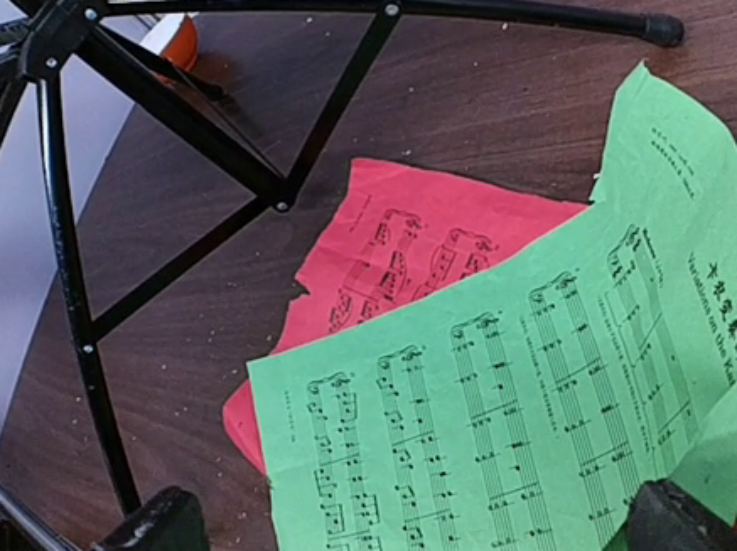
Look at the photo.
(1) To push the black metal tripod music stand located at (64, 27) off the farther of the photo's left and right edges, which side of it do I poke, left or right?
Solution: Left
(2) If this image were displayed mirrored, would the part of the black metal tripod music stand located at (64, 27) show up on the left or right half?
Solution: Right
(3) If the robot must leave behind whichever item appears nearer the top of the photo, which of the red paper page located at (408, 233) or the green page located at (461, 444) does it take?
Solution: The green page
